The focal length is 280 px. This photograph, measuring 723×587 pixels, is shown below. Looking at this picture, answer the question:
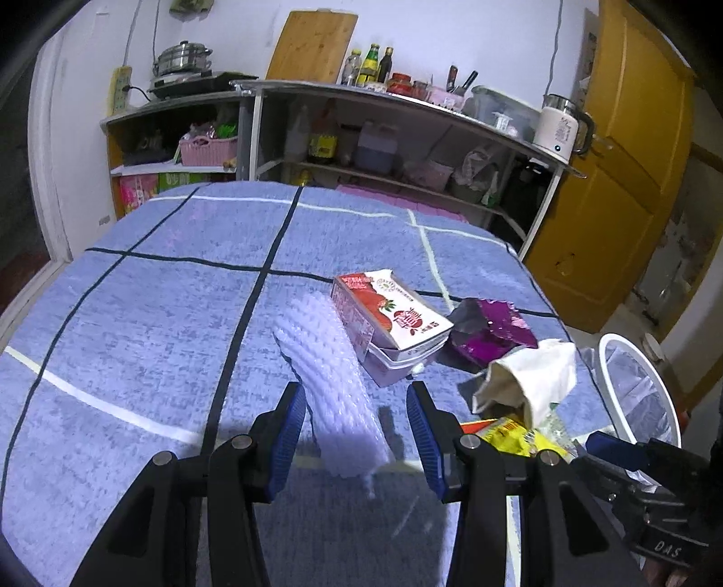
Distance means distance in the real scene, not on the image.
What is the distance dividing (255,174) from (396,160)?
1.890 feet

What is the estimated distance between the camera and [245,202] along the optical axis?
1.085ft

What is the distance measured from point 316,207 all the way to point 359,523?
349 millimetres

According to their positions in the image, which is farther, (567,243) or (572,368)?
(567,243)

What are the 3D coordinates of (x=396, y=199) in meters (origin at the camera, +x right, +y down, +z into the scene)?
(0.152, -0.460, 1.029)

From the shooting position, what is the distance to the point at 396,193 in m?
1.08

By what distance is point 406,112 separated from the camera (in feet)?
3.07

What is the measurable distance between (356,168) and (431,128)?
1.328 feet

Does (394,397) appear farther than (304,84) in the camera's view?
No

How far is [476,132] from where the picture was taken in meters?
0.75

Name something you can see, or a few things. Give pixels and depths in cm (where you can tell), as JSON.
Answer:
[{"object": "strawberry milk carton", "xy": [389, 316], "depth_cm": 16.8}, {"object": "white foam net sleeve", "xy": [332, 391]}]

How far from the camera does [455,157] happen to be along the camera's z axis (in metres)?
1.06

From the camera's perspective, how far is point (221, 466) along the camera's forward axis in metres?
0.06

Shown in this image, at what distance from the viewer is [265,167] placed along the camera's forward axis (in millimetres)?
884

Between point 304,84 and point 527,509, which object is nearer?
point 527,509

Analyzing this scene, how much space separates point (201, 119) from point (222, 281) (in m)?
0.99

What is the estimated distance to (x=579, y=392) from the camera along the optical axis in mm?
190

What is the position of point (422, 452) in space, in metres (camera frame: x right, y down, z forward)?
(0.023, 0.049, 0.088)
